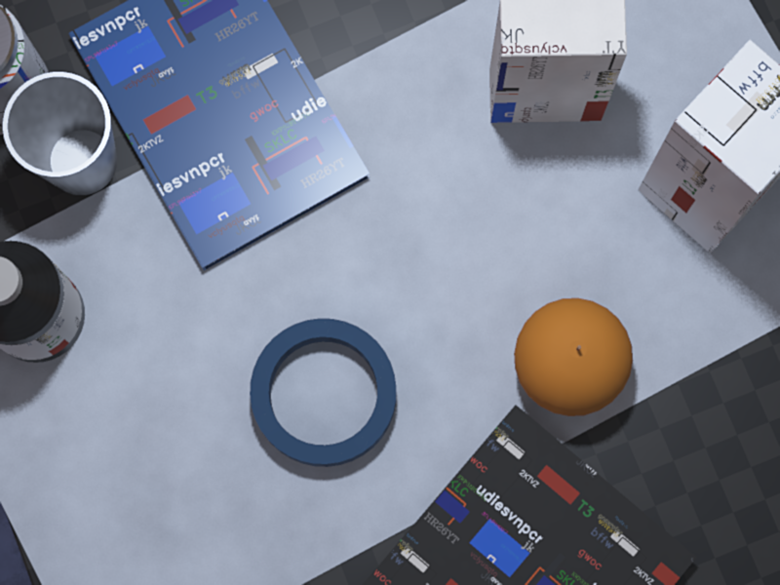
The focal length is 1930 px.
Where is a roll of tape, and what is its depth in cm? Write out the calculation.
Pixel: (298, 340)
Opposite edges: (290, 326), (356, 458)
Apparent span = √((356 - 290)² + (458 - 326)²) = 148 px
Physical span ≈ 10.3 cm
Distance from the camera = focal length × physical span / apparent span = 1930 × 10.3 / 148 = 134.3 cm
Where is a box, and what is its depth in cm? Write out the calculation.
Pixel: (721, 150)
Opposite edges: (686, 107), (772, 184)
Apparent span = √((772 - 686)² + (184 - 107)²) = 115 px
Physical span ≈ 7.1 cm
Distance from the camera = focal length × physical span / apparent span = 1930 × 7.1 / 115 = 119.2 cm
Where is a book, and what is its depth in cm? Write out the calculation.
Pixel: (219, 116)
Opposite edges: (137, 152), (300, 58)
Apparent span = √((300 - 137)² + (152 - 58)²) = 188 px
Physical span ≈ 13.6 cm
Distance from the camera = focal length × physical span / apparent span = 1930 × 13.6 / 188 = 139.6 cm
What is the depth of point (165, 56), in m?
1.405
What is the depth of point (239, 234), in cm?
138.2
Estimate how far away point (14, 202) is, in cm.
140.1
